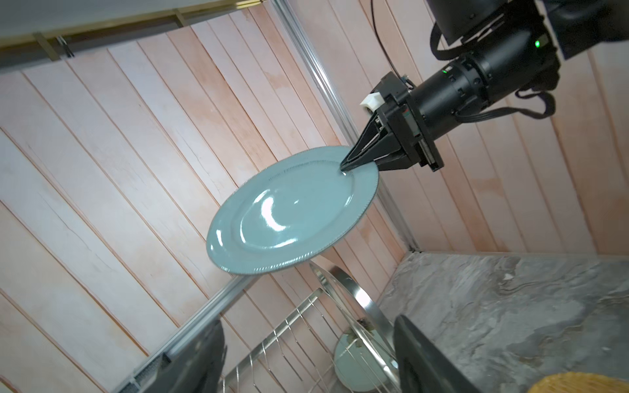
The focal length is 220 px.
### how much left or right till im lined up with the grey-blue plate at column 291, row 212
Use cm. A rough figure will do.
left by 2

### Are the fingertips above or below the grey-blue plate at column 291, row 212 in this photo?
below

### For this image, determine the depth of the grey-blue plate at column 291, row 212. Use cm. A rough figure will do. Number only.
27

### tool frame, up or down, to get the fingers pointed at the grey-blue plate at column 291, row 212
down

